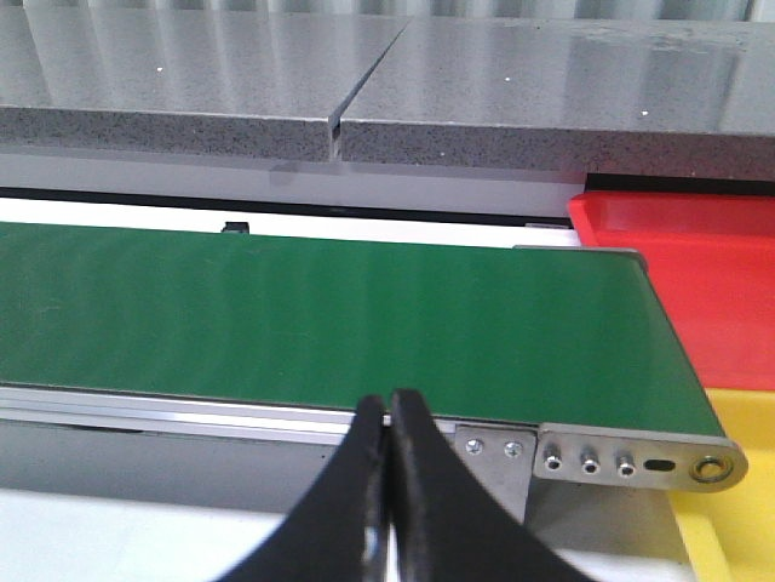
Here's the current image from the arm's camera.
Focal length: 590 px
Along the tool axis, the yellow plastic tray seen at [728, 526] sits beyond the tool tip by thirteen centimetres.
The up/down move of the end effector in its own frame that lines it up with the yellow plastic tray is fourteen centimetres down.
Compared with the fingertips, the yellow plastic tray sits off to the side by sixteen centimetres to the right.
